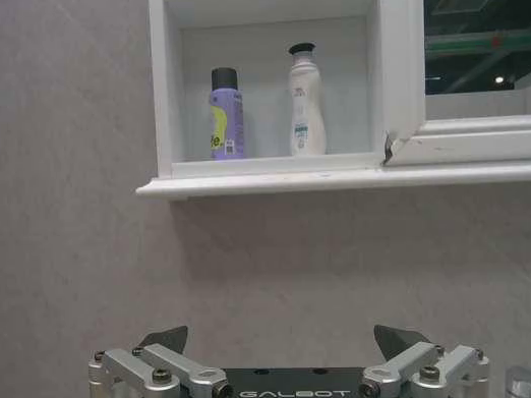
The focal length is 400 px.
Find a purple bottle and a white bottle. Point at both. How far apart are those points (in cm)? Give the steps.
Purple bottle: pixel (224, 113), depth ≈ 50.7 cm
White bottle: pixel (306, 101), depth ≈ 50.8 cm
Offset in the image plane ≈ 10.6 cm
Depth offset = 50.8 - 50.7 = 0.1 cm
Straight-line distance = √(offset in the image plane² + depth offset²) = √(10.6² + 0.1²) = 10.6 cm
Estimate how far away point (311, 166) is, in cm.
48.1
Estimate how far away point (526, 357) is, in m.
0.576
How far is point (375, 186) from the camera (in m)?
0.477
